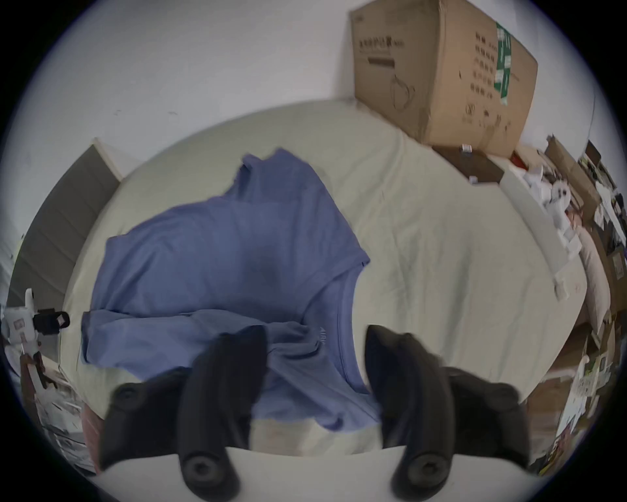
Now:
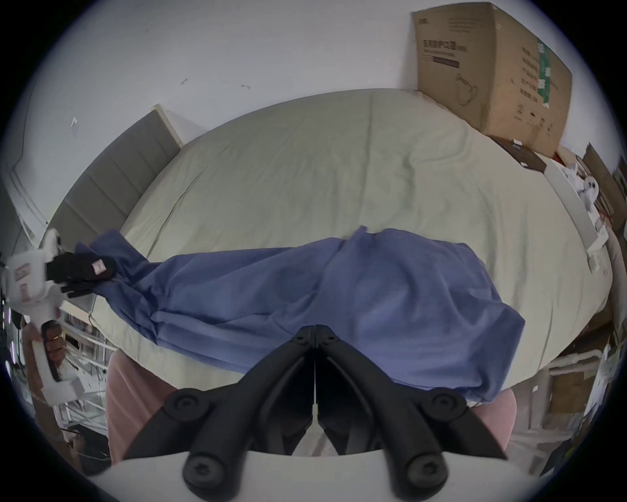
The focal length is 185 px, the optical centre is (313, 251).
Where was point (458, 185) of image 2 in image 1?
[370, 234]
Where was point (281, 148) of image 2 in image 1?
[186, 199]
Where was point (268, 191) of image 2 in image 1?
[167, 261]
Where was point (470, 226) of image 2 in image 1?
[373, 299]
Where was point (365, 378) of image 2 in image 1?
on the gripper
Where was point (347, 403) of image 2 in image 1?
on the gripper
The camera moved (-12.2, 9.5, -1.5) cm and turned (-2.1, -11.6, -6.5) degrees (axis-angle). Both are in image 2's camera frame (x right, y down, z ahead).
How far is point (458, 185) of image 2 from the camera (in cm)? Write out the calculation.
Match in image 1: (370, 234)
Lens distortion: too large to triangulate
Depth: about 24.6 cm
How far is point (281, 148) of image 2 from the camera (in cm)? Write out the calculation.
Match in image 1: (186, 199)
Lens distortion: too large to triangulate
Depth: about 42.2 cm
